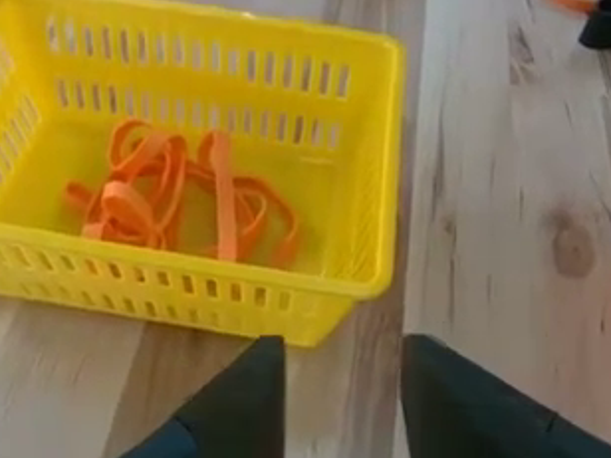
Estimate the camera's range to the spot at [594, 0].
A: 383 cm
B: 37 cm
C: 81 cm
D: 176 cm
B
Between the spot at [276, 395] and the spot at [496, 223], which is further from where the shot was taken?
A: the spot at [496, 223]
B: the spot at [276, 395]
A
Give me the depth of the spot at [417, 199].
A: 14 cm
B: 27 cm
B
